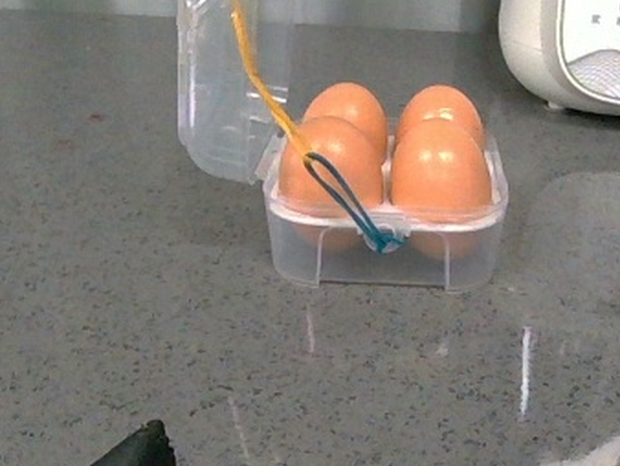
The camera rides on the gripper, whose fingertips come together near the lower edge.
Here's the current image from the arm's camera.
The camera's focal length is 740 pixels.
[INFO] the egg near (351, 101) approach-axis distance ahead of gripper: 0.24 metres.
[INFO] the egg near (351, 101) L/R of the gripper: Left.
